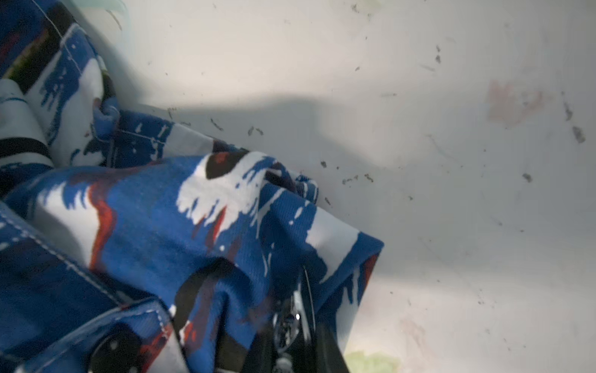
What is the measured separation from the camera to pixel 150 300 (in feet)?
0.38

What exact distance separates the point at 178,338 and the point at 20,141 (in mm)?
132

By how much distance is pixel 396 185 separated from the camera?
0.14 metres

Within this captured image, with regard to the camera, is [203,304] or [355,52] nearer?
[203,304]

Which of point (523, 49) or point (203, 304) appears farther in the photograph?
point (523, 49)

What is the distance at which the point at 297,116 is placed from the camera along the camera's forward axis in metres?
0.15

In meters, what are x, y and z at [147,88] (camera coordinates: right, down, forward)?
(-0.095, -0.058, 0.157)

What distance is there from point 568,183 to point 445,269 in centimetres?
7.3

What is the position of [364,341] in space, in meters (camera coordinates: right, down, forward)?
(0.035, 0.078, 0.138)

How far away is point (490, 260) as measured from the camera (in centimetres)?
13.5

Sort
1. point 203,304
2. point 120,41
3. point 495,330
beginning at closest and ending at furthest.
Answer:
point 203,304 < point 495,330 < point 120,41

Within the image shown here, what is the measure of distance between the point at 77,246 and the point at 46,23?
5.62 inches

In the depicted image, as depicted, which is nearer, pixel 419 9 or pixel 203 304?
pixel 203 304

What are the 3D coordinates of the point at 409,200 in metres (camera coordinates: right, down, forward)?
(0.060, 0.007, 0.141)

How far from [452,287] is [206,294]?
4.89 inches

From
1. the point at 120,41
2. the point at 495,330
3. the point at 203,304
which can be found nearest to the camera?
the point at 203,304

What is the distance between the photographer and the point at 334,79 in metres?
0.15

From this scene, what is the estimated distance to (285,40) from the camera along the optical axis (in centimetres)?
15.3

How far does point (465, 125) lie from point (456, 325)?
98mm

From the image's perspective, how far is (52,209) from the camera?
0.10m

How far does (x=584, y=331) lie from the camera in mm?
130

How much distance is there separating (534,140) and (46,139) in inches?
10.83

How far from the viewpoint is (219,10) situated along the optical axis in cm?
15.7
